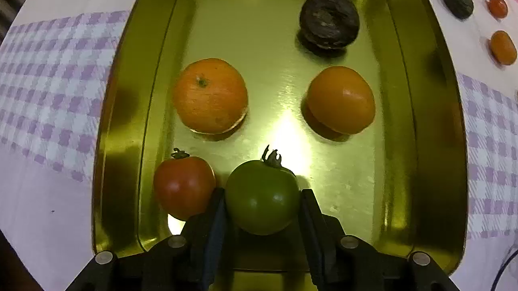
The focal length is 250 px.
Would pushing the green tomato at (261,191) to the right, as seen from the camera, move it toward the red tomato at (183,180)?
No
After mirroring the image horizontally, which of the two has the larger x coordinate, the green tomato at (261,191) or the red tomato at (183,180)?
The red tomato
